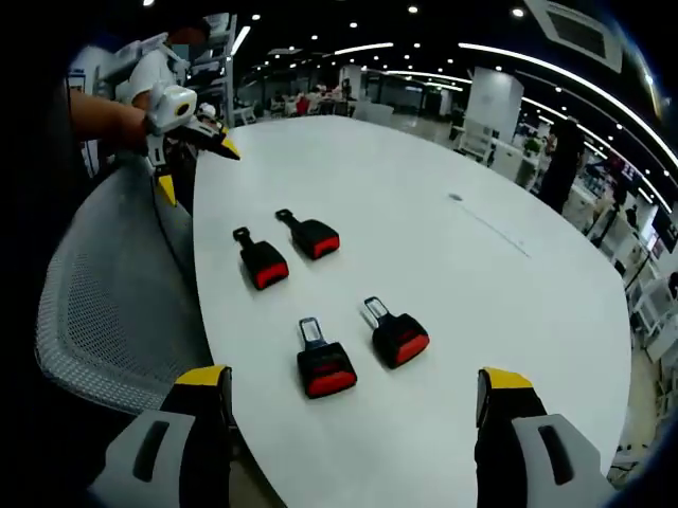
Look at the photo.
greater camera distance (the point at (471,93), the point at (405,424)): the point at (471,93)
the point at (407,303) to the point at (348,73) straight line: 598 cm
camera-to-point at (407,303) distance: 29 cm
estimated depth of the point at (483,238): 42 cm
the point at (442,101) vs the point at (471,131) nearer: the point at (471,131)
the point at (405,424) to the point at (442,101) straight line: 615 cm
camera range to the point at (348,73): 405 cm
